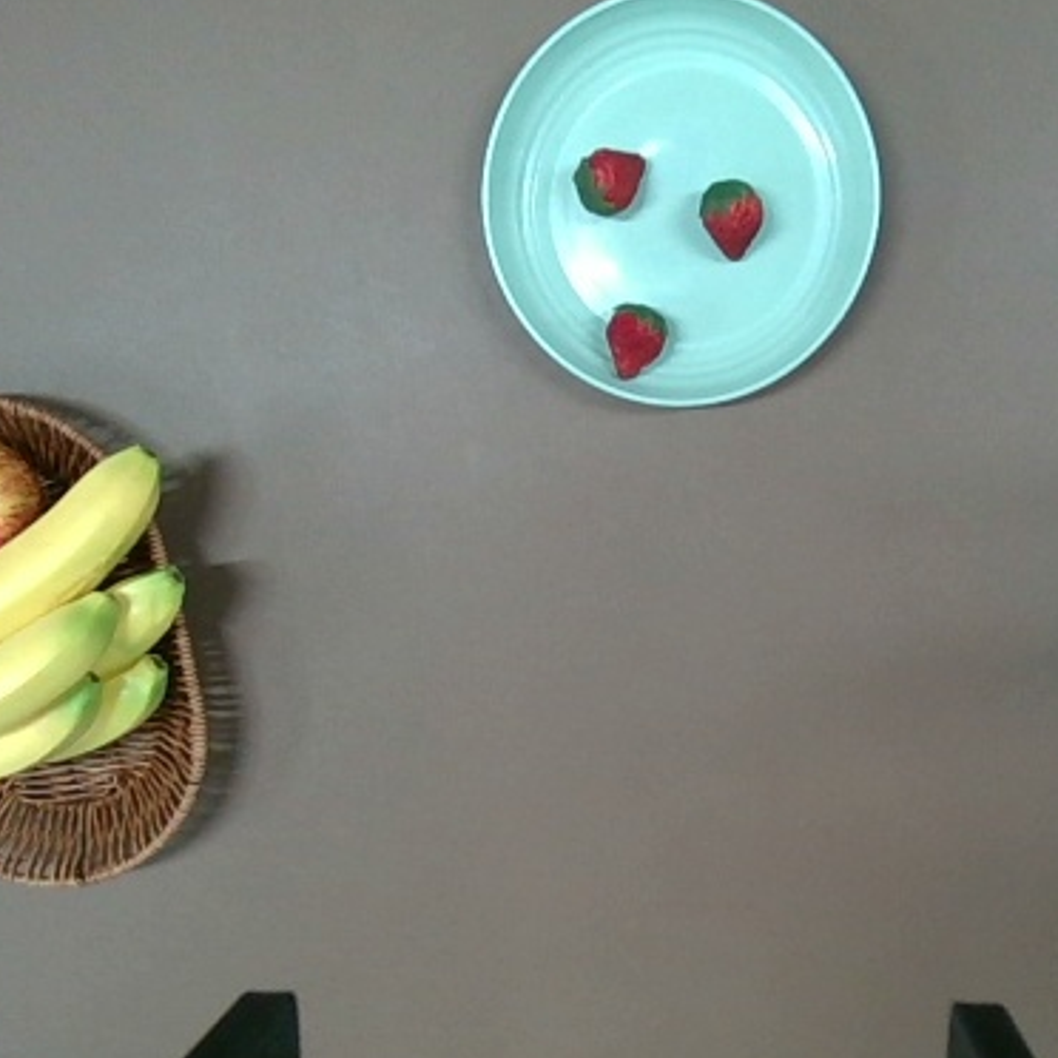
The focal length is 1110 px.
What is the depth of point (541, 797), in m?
0.65
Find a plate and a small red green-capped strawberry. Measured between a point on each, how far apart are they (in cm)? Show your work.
Plate: pixel (681, 75), depth ≈ 55.2 cm
Small red green-capped strawberry: pixel (732, 211), depth ≈ 54.1 cm
Offset across the image ≈ 7.8 cm
Depth offset = 55.2 - 54.1 = 1.1 cm
Straight-line distance = √(offset across the image² + depth offset²) = √(7.8² + 1.1²) = 7.9 cm
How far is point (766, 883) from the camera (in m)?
0.66
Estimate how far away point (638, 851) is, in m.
0.66
